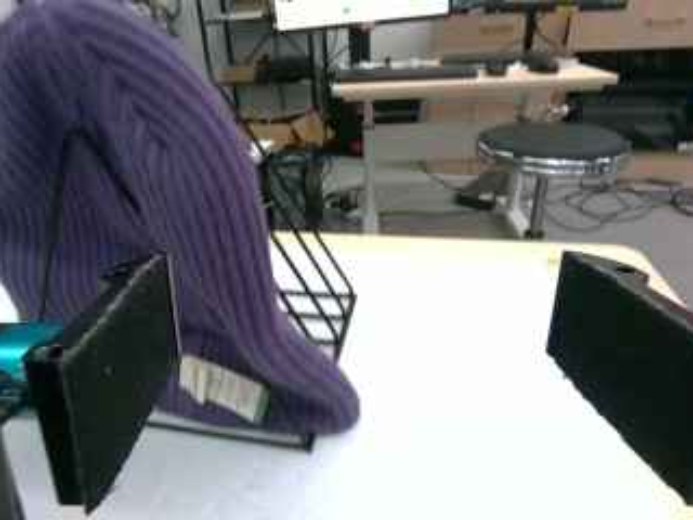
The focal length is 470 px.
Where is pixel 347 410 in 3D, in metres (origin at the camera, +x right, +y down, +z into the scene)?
(0.000, 0.085, 0.267)

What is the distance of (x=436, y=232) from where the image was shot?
197.9cm

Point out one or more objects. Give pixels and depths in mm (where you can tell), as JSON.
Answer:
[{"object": "beanie", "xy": [148, 217], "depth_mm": 192}, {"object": "rack", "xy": [306, 278]}]

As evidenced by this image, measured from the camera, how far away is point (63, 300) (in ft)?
0.837

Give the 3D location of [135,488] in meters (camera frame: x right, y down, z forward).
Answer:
(-0.112, 0.122, 0.242)

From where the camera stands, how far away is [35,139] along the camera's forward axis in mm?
199

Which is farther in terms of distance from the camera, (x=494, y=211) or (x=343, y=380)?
(x=494, y=211)

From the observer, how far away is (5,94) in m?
0.180

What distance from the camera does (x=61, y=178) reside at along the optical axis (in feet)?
0.687

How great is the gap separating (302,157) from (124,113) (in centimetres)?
169.0

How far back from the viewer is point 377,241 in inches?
20.87

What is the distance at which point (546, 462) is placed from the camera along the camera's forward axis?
25.4 centimetres

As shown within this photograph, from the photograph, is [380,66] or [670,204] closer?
[380,66]

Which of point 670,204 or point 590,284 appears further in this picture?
point 670,204

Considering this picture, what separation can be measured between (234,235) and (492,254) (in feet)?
1.190

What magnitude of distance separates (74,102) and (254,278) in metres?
0.104

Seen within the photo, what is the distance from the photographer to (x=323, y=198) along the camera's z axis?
2231 millimetres

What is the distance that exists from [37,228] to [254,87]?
3.177 meters
